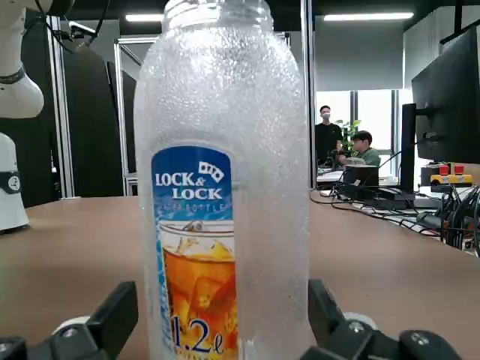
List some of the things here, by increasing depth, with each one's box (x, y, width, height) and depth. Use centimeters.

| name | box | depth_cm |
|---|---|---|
| clear plastic bottle | [135, 0, 175, 360] | 11.6 |
| black computer monitor | [412, 28, 68, 136] | 78.1 |

